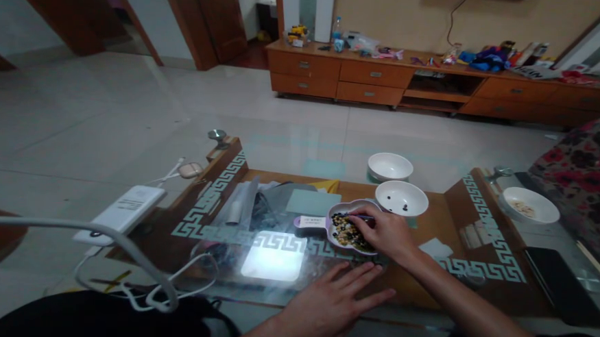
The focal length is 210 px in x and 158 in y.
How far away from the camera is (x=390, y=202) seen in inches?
19.82

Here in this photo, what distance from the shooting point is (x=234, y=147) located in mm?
834

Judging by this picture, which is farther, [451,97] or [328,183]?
[451,97]

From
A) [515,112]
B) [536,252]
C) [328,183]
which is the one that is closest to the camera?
[536,252]

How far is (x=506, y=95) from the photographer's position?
1382 mm

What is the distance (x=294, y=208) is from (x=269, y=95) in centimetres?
194.8

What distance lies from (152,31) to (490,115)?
3205mm

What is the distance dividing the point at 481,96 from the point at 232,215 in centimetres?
201.7

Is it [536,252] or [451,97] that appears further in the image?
[451,97]

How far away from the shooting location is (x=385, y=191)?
506 millimetres

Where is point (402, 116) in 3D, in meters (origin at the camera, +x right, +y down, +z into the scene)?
(0.909, -0.610, 1.745)

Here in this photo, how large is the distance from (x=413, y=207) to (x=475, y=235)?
48.9cm

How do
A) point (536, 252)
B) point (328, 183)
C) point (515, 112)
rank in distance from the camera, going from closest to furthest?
point (536, 252) < point (328, 183) < point (515, 112)

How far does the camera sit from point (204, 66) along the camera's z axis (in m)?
2.371

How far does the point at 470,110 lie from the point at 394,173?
66.85 inches

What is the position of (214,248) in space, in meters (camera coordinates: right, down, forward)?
(-0.230, 0.292, 0.657)

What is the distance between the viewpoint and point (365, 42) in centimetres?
140.7

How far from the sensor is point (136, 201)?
0.502 metres

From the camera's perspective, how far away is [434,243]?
0.748m

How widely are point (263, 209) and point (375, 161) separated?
1.423 feet

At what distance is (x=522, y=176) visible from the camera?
44.03 inches

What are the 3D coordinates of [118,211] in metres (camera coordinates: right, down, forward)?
(-0.341, 0.106, 0.477)
